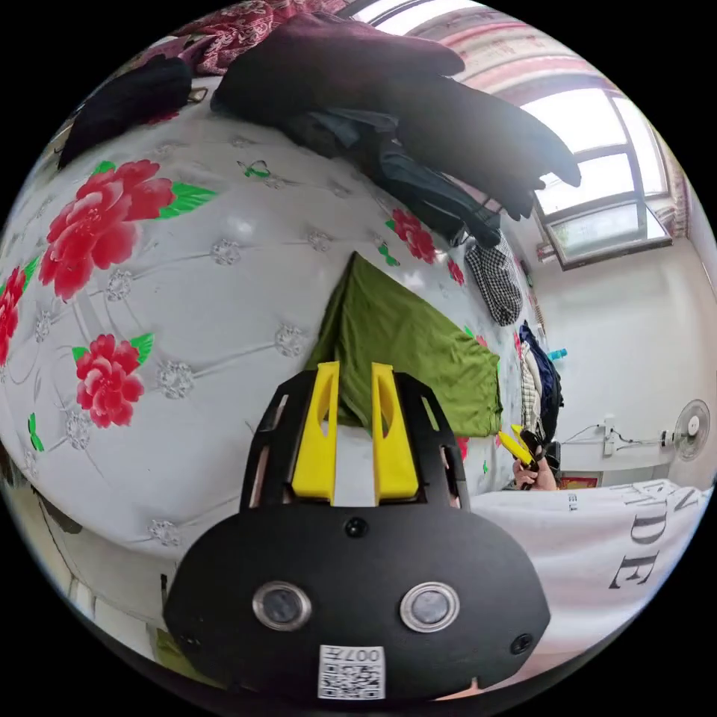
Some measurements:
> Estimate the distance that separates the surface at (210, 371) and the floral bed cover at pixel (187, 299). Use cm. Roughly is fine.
About 7 cm, straight-line.
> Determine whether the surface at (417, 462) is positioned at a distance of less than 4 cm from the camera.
nope
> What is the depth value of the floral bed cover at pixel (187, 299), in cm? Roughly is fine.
About 15 cm.
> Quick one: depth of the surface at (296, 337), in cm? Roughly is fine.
The surface at (296, 337) sits about 21 cm away.
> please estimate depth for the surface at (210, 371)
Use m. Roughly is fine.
Approximately 0.16 m.
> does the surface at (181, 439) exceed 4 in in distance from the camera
yep
